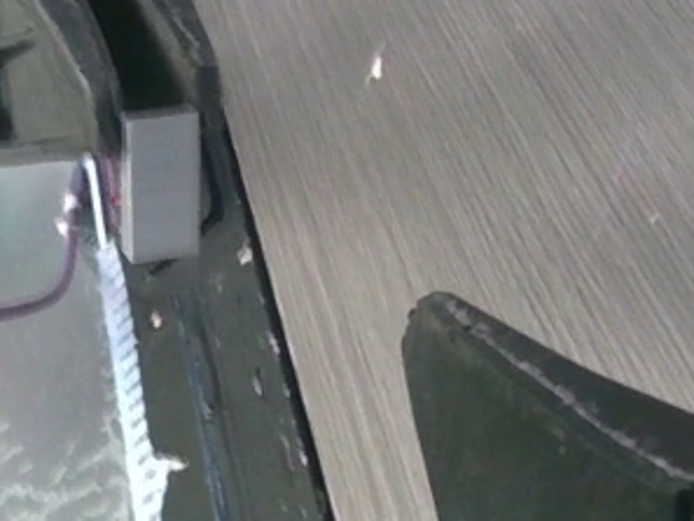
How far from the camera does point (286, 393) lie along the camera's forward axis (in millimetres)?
475

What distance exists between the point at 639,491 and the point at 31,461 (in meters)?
0.593

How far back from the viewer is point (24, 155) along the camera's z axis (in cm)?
20.4

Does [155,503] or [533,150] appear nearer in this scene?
[533,150]

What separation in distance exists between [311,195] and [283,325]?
0.213 ft

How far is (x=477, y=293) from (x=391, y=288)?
4.6 cm

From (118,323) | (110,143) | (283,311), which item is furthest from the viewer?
(118,323)

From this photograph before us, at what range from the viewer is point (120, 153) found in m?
0.160

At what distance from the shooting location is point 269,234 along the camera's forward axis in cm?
51.4

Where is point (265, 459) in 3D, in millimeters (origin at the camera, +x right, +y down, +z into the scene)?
(-39, 91, 474)

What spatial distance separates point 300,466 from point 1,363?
0.323 m

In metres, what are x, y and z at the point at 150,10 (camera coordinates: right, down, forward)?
(-0.036, -0.046, 0.180)

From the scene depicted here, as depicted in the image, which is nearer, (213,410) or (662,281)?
(662,281)

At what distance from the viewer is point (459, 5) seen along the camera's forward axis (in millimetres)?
457

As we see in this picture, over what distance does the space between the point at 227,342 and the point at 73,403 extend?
0.477 ft

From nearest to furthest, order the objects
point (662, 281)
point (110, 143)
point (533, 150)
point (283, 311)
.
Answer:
point (110, 143) → point (662, 281) → point (533, 150) → point (283, 311)

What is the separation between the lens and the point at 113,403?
57.3 cm

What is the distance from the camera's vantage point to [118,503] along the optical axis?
545 mm

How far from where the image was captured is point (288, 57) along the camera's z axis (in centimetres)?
54.1

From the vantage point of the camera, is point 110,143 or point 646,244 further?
point 646,244

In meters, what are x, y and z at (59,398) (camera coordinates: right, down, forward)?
(-0.179, 0.087, 0.618)

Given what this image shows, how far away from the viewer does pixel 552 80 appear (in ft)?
1.349

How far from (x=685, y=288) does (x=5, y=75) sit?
0.772ft
